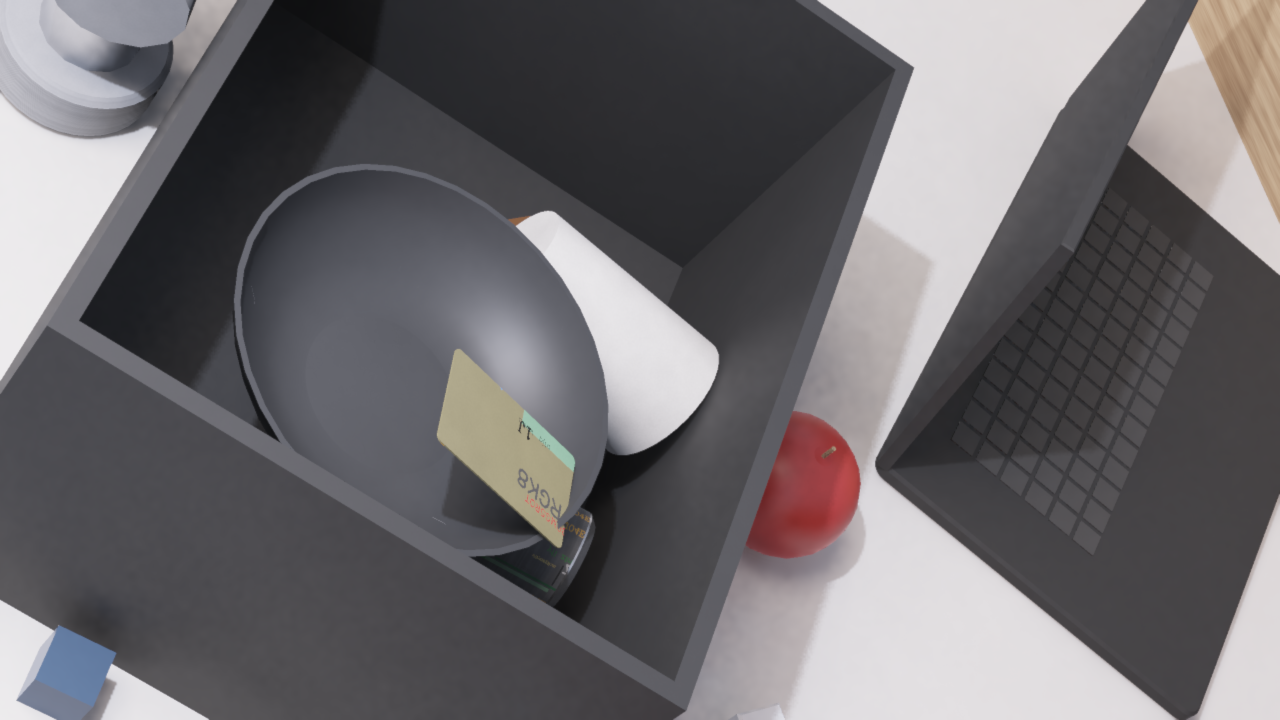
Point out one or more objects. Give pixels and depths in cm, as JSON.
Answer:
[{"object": "cube", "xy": [66, 676], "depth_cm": 110.1}, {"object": "laptop", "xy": [1108, 393], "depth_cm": 153.6}]

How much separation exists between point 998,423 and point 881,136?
30.3 cm

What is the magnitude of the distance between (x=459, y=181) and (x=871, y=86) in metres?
0.24

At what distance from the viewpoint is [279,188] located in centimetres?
130.8

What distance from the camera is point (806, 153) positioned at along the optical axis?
1.32 m

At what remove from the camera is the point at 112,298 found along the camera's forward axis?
1.23 m

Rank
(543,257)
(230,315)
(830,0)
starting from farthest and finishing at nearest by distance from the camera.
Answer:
(830,0)
(230,315)
(543,257)

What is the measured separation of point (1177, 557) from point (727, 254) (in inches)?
14.32

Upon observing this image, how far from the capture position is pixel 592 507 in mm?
1299

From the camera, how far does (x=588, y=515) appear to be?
1.17 m

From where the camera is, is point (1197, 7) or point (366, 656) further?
point (1197, 7)

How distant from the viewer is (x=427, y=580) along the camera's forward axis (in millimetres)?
1007

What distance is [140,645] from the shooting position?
112.4cm

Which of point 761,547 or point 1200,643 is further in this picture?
point 1200,643

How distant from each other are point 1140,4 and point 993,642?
0.55m

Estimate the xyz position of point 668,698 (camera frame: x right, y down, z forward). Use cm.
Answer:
(1.2, 13.9, 101.9)

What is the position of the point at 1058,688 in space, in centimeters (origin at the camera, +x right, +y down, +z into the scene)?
(24.0, 18.8, 142.6)

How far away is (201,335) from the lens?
1244 mm
